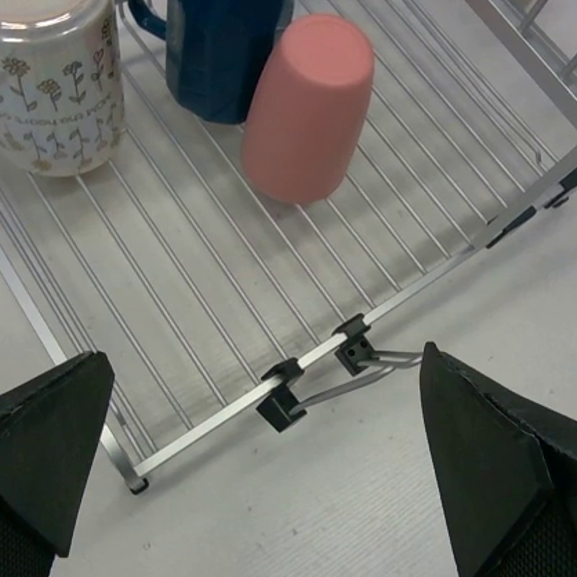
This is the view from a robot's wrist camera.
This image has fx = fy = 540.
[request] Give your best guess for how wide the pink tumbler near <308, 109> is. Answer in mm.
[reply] Around 67mm across.
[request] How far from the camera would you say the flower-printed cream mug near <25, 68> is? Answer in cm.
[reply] The depth is 25.8cm.
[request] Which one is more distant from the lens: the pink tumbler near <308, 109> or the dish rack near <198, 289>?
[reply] The dish rack is deeper.
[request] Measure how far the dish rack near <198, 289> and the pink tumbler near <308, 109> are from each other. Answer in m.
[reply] It comes to 0.154m.
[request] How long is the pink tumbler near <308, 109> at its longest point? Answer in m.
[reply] About 0.120m.
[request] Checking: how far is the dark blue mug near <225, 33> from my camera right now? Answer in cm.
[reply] Depth: 31.5cm.
